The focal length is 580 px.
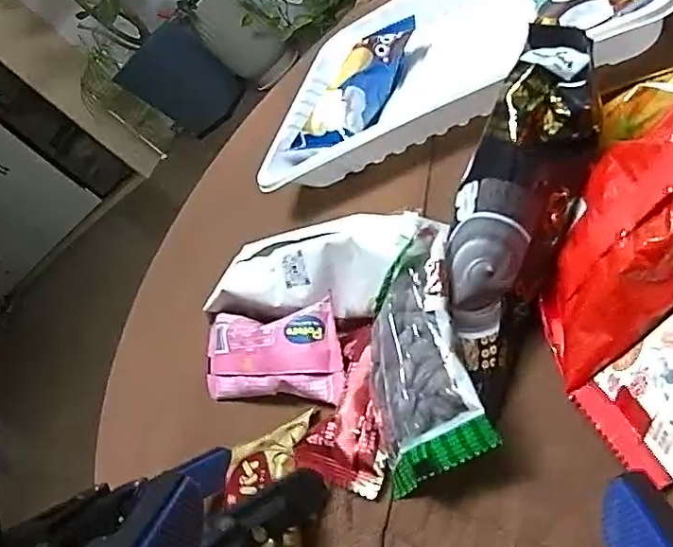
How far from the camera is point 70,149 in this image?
319.7 cm

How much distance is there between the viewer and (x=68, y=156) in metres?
3.239

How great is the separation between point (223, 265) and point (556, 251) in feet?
0.944

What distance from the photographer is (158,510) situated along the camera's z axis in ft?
0.307

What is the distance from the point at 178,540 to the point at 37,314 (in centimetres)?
396.7

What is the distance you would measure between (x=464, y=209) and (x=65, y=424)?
234.1 centimetres

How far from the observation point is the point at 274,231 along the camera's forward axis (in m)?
0.403

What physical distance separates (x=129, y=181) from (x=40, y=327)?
3.507 ft

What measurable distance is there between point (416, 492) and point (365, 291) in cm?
8.7

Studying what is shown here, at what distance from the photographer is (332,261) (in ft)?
0.818

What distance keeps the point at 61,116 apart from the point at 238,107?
1179 millimetres

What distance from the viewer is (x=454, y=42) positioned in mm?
384

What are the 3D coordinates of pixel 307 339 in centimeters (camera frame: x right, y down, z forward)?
(-1.3, 2.9, 25.9)

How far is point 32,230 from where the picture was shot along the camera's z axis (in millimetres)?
3874

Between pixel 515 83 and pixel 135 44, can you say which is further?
pixel 135 44

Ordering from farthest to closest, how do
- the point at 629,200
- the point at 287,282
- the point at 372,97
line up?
1. the point at 372,97
2. the point at 287,282
3. the point at 629,200

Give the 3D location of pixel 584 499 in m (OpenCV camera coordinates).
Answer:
(0.071, 0.065, 0.147)

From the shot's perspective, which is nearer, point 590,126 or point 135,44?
point 590,126

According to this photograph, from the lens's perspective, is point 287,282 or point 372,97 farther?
point 372,97

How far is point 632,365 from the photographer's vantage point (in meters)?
0.155

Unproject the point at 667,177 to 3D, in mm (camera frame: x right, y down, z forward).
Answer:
(95, -30, 147)

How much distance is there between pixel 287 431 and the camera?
0.252 metres

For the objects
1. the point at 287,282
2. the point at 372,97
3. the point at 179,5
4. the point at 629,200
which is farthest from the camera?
the point at 179,5
